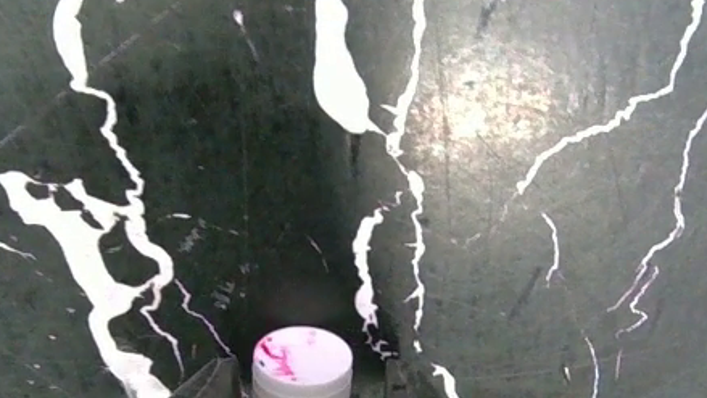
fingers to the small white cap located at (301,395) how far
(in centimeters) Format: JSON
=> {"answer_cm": 0.8}
